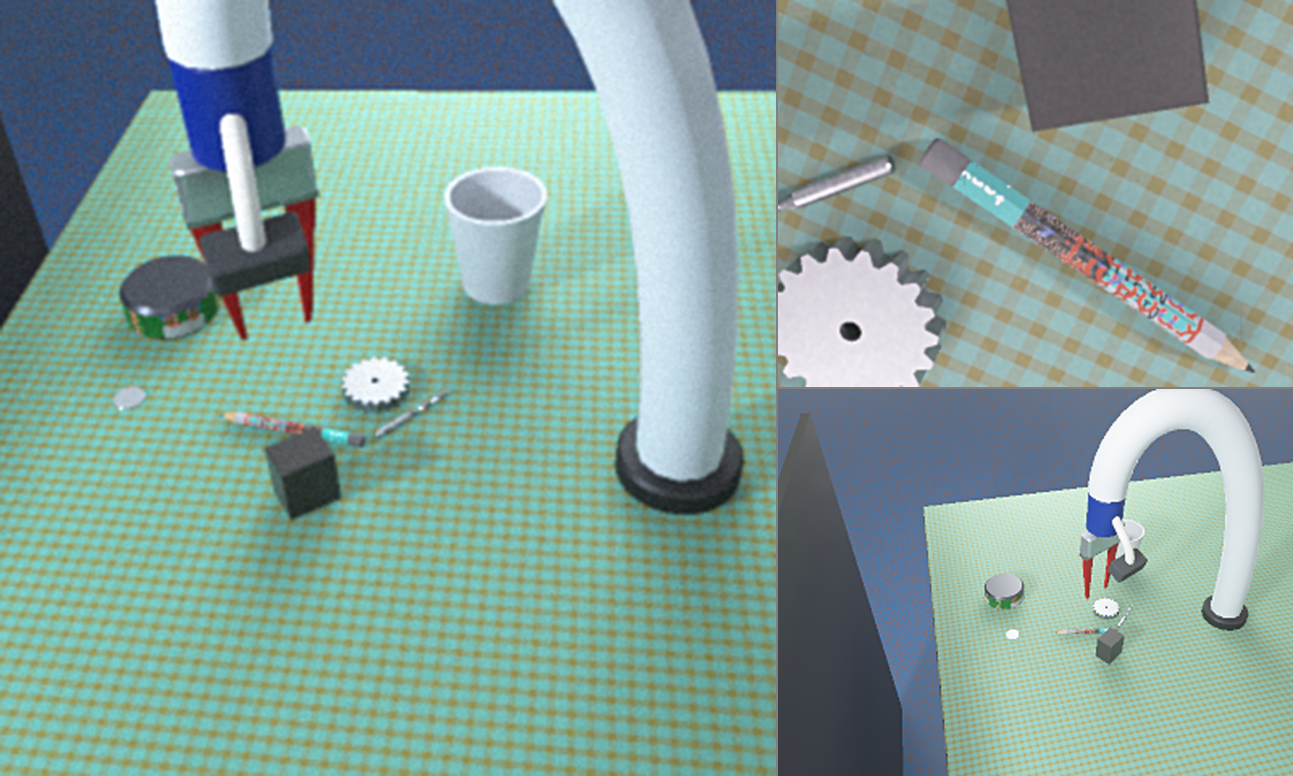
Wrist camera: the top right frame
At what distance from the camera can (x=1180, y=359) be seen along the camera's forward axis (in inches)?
9.38

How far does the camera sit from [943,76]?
0.223m

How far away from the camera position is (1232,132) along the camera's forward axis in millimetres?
217

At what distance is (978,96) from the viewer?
0.734 ft

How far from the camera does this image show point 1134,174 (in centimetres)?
22.4

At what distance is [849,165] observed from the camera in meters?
0.234

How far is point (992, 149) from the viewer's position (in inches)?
8.95
